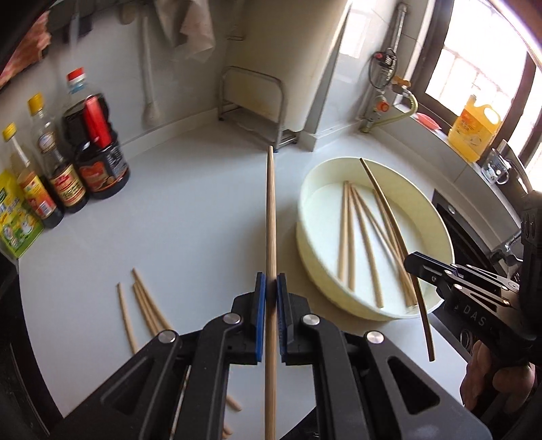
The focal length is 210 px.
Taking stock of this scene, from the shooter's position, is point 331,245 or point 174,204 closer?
point 331,245

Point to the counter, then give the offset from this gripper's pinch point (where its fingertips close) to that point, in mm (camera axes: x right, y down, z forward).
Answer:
(190, 237), offset (-122, -18, 169)

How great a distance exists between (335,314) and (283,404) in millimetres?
143

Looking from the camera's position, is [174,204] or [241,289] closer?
[241,289]

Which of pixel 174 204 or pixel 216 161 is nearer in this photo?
pixel 174 204

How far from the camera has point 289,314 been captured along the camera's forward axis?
0.257 feet

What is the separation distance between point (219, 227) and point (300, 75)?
0.313m

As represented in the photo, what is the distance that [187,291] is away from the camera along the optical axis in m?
0.251

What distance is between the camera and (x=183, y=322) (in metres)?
0.226

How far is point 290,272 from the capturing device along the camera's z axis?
0.948 feet

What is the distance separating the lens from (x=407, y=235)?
12.95 inches

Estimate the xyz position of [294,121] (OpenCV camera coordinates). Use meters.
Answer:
(0.048, -0.211, 0.374)

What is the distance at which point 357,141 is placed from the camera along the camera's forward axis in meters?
0.560

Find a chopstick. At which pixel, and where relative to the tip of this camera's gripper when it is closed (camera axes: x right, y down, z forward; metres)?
(271, 217), offset (0.001, -0.042, 0.019)

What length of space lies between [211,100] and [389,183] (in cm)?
47.8

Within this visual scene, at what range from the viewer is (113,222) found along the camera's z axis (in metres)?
0.291

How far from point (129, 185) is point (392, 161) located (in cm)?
69.3

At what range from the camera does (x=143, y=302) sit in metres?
0.227

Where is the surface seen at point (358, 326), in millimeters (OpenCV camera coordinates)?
(125, 141, 251)
